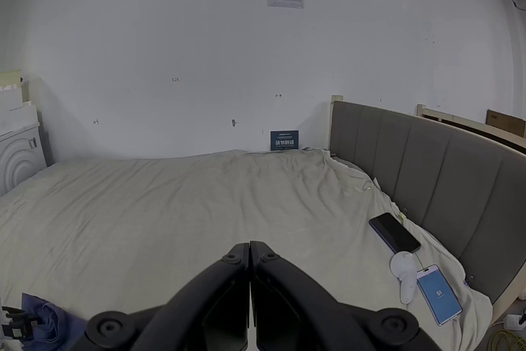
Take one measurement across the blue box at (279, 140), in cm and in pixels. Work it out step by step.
Real size ≈ 17.9 cm
Endpoints: (270, 141), (298, 139)
Apparent size = √((298 - 270)² + (141 - 139)²) = 28 px
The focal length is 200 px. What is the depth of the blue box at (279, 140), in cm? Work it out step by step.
Depth = focal length · real size / apparent size = 200 · 17.9 / 28 = 127.9 cm
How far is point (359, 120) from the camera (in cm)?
79.9
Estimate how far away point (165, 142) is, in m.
1.195
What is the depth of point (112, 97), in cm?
107.2
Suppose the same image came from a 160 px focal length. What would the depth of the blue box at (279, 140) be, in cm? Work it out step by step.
Depth = focal length · real size / apparent size = 160 · 17.9 / 28 = 102.3 cm
